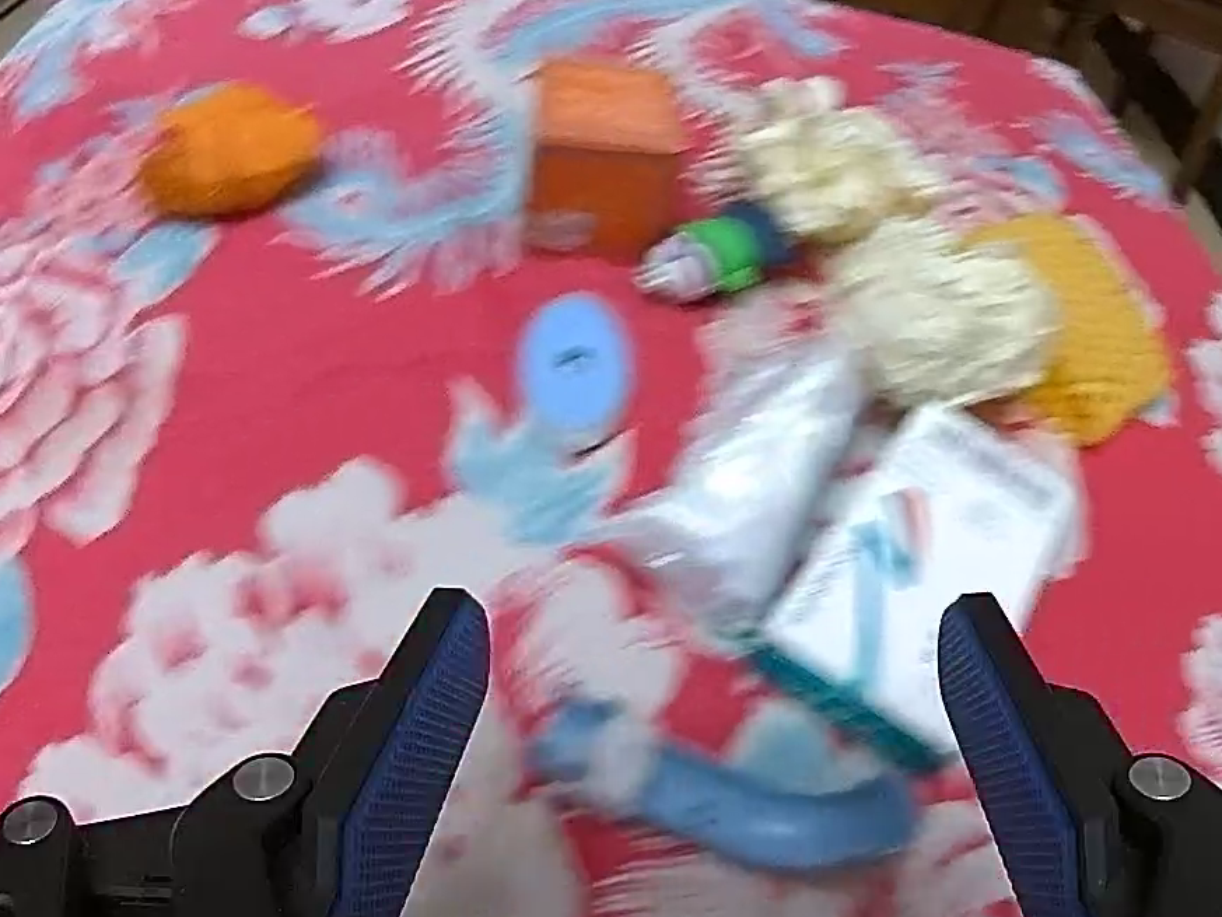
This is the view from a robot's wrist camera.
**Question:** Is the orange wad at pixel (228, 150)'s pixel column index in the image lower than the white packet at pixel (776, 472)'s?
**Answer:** yes

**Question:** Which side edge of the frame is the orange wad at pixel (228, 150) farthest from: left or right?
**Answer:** right

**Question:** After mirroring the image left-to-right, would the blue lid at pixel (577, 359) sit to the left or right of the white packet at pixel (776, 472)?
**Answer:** right

